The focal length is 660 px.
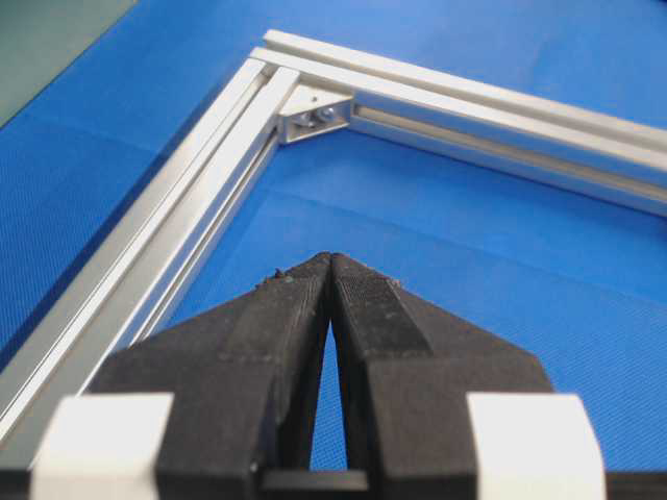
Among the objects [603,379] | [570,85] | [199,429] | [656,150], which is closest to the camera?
[199,429]

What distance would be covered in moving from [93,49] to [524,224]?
0.272 meters

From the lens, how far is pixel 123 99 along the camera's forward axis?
367 millimetres

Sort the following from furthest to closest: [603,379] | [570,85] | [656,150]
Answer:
[570,85]
[656,150]
[603,379]

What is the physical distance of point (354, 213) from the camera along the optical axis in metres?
0.315

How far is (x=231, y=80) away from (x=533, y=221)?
6.62 inches

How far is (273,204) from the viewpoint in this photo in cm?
31.7

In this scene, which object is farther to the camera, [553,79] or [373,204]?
[553,79]

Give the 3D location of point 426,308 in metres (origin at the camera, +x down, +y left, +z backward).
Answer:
(0.009, -0.016, -0.098)

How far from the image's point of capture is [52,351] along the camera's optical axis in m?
0.241

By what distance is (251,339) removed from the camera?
0.084 metres

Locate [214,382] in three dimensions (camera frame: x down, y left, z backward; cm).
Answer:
(1.4, 1.1, -7.0)

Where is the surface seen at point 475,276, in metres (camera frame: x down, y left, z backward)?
(0.013, -0.068, -0.291)

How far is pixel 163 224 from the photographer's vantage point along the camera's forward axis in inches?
11.30

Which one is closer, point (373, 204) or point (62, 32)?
point (373, 204)

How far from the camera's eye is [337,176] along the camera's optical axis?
0.332 m

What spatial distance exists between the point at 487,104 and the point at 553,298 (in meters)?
0.107

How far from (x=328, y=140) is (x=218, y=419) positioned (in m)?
0.295

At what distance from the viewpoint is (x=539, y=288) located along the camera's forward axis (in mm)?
288

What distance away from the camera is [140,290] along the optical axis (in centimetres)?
25.8

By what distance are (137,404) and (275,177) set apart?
0.881 feet

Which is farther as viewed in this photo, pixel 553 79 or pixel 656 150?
pixel 553 79
